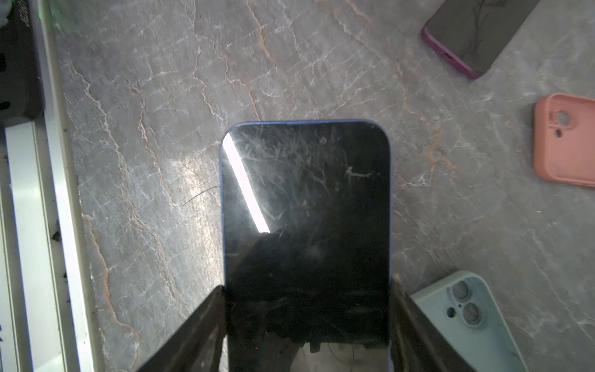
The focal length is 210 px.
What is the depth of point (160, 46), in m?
0.188
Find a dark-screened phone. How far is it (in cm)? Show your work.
Location: (306, 210)
Edge pixels: (304, 120), (309, 343)
Size in pixels = √((309 - 304)² + (343 - 120)²) = 223 px
Actual size ≈ 8.9 cm
Distance from the camera = focal length × actual size / size in pixels = 210 × 8.9 / 223 = 8.4 cm
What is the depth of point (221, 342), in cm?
8.8
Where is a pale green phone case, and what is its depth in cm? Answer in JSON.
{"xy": [467, 318], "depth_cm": 16.9}
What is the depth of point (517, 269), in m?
0.178
